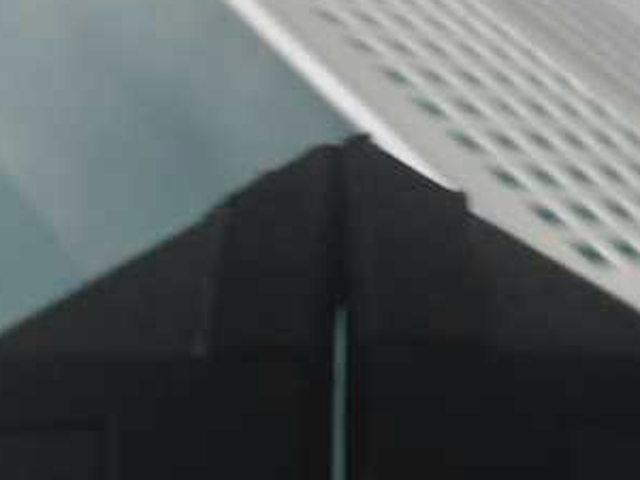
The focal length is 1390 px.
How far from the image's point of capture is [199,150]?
545mm

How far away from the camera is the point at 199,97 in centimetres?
54.5

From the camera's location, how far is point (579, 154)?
360 millimetres

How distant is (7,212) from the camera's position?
63.1cm

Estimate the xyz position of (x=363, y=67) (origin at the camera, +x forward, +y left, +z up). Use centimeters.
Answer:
(33.8, -1.1, 4.2)

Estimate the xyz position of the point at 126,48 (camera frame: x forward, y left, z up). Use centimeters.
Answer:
(57.6, 8.1, 8.0)

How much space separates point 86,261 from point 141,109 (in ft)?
0.235

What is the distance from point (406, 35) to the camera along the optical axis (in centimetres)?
37.6

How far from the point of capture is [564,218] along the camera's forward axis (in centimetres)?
32.1

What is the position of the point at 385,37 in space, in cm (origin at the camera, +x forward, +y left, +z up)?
(36.7, -1.7, 5.4)

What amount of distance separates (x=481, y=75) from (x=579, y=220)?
0.216 ft

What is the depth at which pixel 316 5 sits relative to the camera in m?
0.363

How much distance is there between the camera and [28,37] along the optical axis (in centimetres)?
62.3

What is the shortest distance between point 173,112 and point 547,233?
274 millimetres

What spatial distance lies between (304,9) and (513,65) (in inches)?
2.88

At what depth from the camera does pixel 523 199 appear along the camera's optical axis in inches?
12.51
